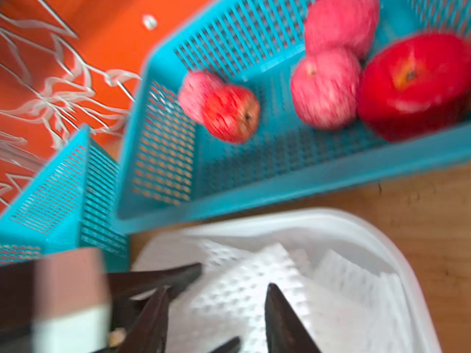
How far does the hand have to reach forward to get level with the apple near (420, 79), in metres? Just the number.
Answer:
0.108
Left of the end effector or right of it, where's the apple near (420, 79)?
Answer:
right
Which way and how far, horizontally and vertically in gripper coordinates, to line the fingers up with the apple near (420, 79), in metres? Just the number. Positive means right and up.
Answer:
(0.135, 0.060)
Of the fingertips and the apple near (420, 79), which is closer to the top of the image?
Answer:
the apple near (420, 79)
